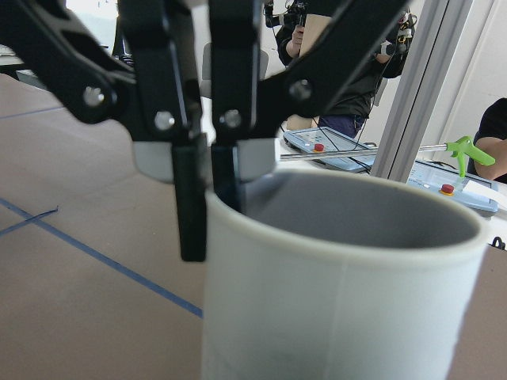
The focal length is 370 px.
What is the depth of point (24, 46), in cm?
10.1
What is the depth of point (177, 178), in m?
0.12
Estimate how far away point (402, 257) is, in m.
0.09
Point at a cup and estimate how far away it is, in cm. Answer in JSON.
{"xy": [341, 277], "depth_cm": 9.1}
